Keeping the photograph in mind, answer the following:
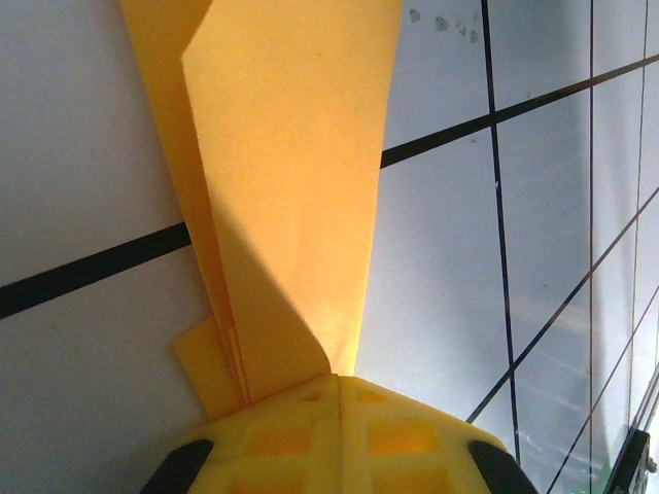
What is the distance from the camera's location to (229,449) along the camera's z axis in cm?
6.2

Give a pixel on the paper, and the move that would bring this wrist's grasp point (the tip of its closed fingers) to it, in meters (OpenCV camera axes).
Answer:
(288, 185), offset (-0.009, -0.046, -0.015)

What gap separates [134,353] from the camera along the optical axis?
0.066 m

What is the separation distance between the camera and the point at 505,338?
159mm

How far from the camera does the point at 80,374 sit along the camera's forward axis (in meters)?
0.061

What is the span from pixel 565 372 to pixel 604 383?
0.090 m

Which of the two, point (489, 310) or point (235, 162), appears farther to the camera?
point (489, 310)

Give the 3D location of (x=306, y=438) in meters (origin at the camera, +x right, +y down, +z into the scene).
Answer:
(-0.004, 0.031, 0.067)

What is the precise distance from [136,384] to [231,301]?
0.067 ft

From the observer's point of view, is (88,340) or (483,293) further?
(483,293)

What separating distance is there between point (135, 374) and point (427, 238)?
8.2 cm

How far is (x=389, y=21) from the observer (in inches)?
3.64

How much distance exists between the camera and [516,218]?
15.3 centimetres

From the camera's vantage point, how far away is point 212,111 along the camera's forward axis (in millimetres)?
66

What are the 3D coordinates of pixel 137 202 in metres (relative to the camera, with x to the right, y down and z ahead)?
(-0.030, -0.007, 0.063)

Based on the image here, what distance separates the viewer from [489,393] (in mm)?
155

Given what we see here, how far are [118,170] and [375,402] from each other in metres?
0.060

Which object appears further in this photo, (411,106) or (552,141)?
(552,141)
